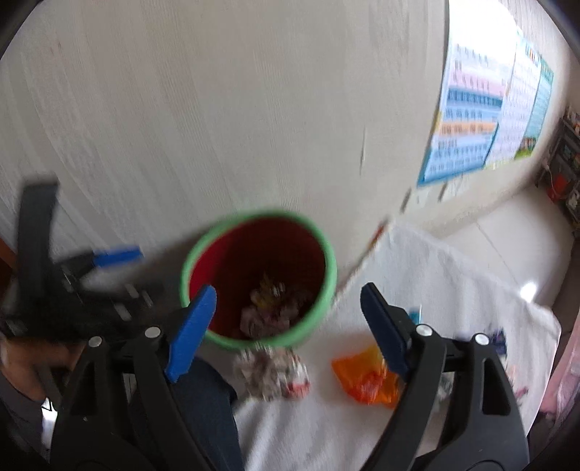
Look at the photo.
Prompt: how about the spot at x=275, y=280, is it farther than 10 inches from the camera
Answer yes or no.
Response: Yes.

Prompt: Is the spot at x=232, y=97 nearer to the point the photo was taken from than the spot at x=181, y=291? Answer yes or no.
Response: Yes.

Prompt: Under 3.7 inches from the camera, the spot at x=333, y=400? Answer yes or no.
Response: No.

